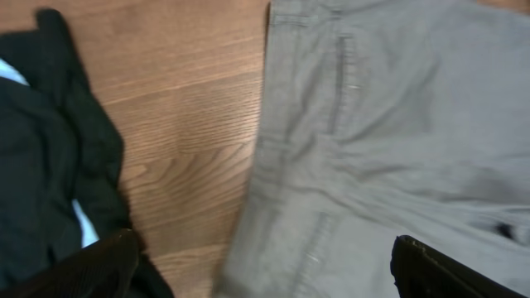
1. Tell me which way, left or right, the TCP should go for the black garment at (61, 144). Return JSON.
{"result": "left"}
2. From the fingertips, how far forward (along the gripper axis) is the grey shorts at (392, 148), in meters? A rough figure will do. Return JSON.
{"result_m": 0.26}
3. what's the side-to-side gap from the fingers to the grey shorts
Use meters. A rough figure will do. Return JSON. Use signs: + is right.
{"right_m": 0.18}
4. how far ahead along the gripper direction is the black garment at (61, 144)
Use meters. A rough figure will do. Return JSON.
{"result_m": 0.21}
